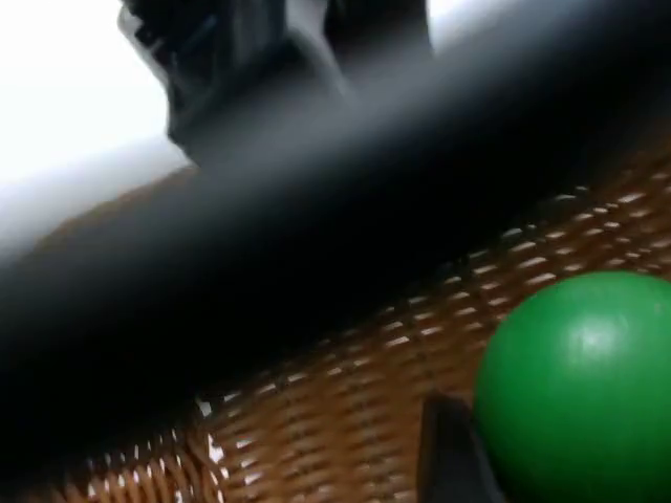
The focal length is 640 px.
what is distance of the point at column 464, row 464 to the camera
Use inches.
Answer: I'd estimate 3.6 in.
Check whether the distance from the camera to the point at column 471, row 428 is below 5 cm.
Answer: No
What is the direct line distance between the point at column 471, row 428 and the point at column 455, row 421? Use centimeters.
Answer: Around 0.5 cm, point to point.
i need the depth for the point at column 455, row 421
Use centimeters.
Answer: The point at column 455, row 421 sits about 10.5 cm away.
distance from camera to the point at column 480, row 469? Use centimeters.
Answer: Approximately 9.2 cm.
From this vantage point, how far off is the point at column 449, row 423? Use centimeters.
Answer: About 10.4 cm from the camera.
